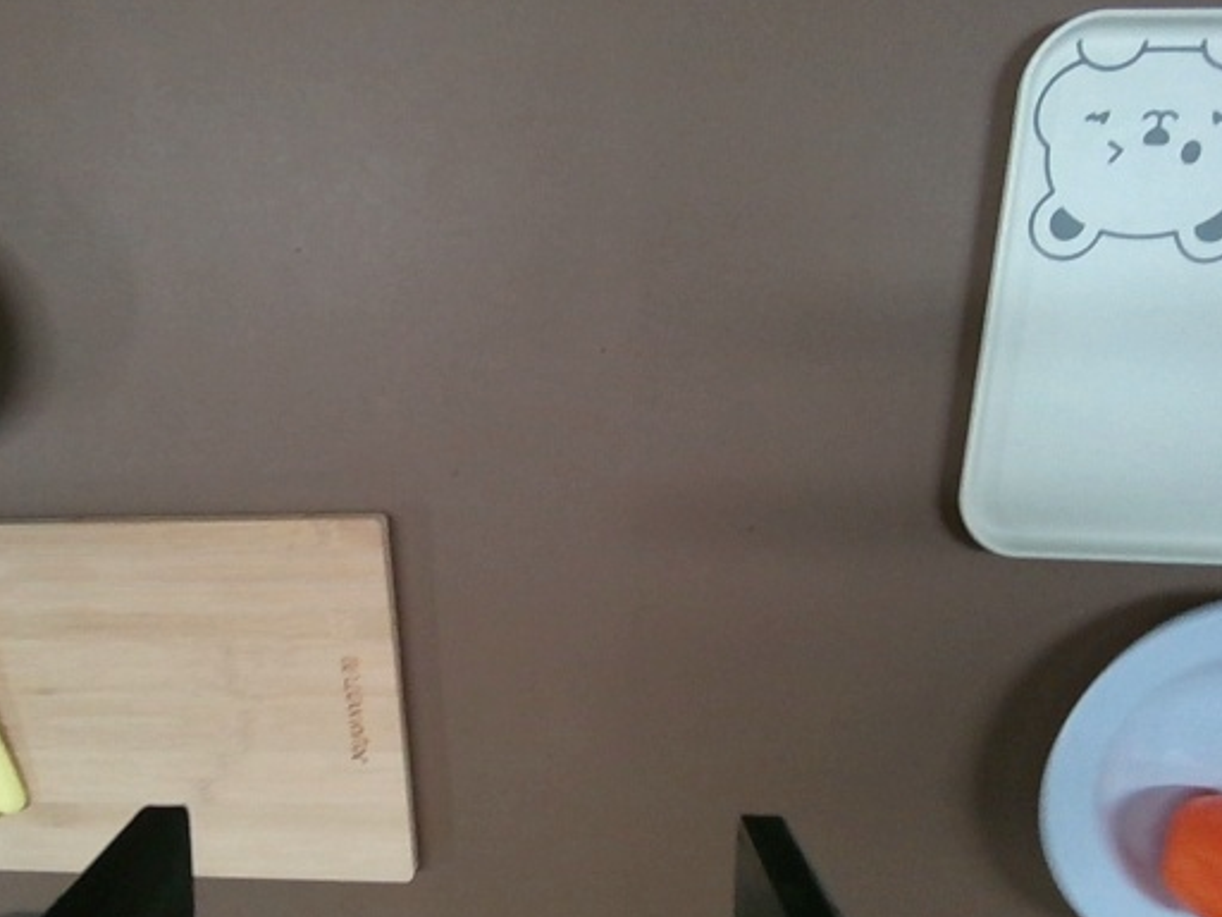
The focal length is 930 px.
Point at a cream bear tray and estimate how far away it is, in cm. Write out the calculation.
Pixel: (1122, 440)
Edge pixels: (1120, 13), (1120, 557)
Apparent span = 557 - 13 = 544 px
Real span: about 27.1 cm
Depth = focal length * real span / apparent span = 930 * 27.1 / 544 = 46.3 cm
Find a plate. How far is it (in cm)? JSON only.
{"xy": [1175, 722], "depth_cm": 51.7}
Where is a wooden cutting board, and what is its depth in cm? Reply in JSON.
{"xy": [206, 667], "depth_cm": 55.6}
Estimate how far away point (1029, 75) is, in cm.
43.6
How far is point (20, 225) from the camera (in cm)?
50.8
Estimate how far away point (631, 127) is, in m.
0.466
